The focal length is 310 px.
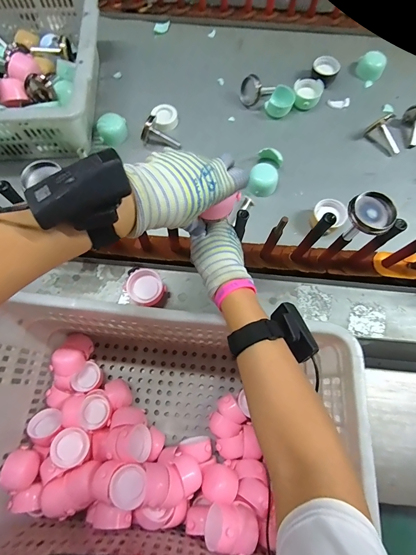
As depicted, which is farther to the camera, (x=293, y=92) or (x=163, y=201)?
(x=293, y=92)

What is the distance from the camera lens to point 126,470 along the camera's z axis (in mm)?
481

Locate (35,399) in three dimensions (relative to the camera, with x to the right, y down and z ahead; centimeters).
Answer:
(-31.8, 22.4, 56.1)

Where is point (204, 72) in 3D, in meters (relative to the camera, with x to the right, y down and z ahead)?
(-0.008, -0.473, 0.704)

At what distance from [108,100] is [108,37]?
0.198m

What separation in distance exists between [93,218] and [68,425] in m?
0.449

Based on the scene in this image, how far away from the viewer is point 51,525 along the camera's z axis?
1.623 ft

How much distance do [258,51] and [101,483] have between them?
3.082 feet

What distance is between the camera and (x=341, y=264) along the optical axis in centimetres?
51.9

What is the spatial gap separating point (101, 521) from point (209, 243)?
1.522 feet

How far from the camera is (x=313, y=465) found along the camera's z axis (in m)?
0.260

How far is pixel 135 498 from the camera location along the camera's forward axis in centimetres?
47.0

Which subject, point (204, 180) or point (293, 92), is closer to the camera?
point (204, 180)

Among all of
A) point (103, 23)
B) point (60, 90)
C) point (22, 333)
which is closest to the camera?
point (22, 333)

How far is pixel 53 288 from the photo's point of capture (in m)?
0.537

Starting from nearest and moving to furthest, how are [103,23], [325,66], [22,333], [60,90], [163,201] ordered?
[163,201] → [22,333] → [60,90] → [325,66] → [103,23]

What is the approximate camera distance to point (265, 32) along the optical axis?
736 mm

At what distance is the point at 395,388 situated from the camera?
644mm

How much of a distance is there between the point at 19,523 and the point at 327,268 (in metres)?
0.656

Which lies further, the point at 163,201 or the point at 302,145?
the point at 302,145

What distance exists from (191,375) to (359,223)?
1.463 feet

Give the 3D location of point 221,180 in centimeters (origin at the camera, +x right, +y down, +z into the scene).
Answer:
(1.4, -10.3, 32.2)

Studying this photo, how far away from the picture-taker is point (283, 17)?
2.358 feet
